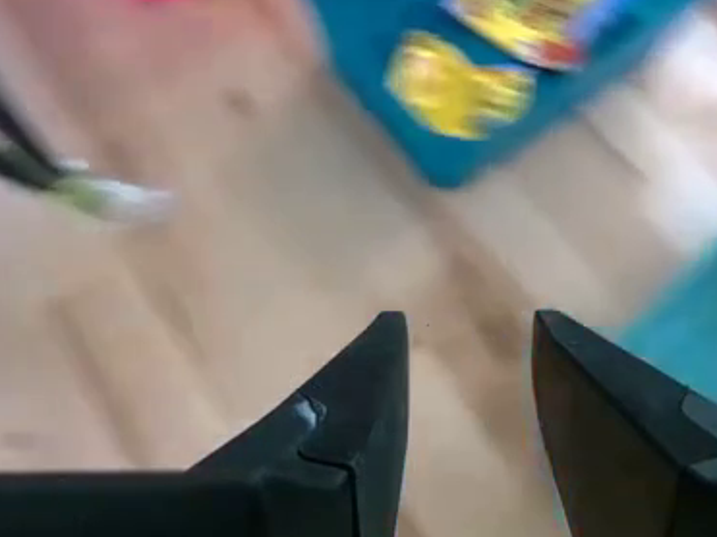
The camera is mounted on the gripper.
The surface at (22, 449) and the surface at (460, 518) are 7 inches apart.
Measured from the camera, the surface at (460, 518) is 10 inches away.
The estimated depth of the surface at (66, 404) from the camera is 11 inches.
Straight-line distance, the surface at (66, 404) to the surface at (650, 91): 13 inches.
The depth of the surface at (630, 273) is 12 inches.
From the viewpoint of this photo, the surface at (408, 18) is 14 inches away.
